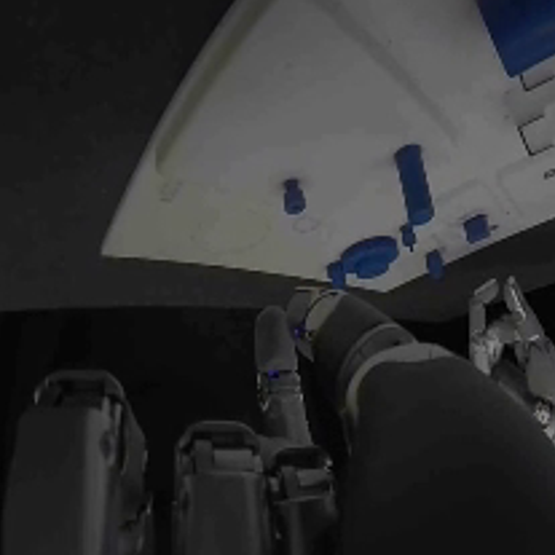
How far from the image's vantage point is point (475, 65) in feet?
0.55

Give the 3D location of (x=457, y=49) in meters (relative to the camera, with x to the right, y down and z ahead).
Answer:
(0.083, -0.098, 0.160)

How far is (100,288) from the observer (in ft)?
1.09

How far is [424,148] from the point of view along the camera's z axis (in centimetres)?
21.0

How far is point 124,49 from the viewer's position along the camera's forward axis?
0.15 m

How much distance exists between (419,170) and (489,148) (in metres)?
0.08

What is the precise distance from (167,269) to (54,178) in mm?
142

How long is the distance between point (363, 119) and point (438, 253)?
26.2 centimetres

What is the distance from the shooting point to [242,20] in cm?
14.2

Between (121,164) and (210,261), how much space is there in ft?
0.43

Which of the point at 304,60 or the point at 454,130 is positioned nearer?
the point at 304,60

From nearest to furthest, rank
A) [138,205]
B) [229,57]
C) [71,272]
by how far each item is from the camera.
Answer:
[229,57] → [138,205] → [71,272]

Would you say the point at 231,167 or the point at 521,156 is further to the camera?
the point at 521,156

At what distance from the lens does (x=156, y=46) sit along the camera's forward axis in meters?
0.16

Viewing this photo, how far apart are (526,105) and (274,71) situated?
141 mm

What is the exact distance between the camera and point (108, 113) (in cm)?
18.1

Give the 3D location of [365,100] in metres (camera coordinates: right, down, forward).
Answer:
(0.041, -0.073, 0.174)

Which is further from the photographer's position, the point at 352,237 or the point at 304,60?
the point at 352,237

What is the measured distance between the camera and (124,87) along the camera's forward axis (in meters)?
0.17

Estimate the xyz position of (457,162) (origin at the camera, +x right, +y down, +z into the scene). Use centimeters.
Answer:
(13.0, -7.6, 24.9)

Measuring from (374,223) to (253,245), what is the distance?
4.32 inches

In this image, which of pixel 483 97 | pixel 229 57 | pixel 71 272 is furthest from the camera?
pixel 71 272

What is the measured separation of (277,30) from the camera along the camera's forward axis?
5.39 inches
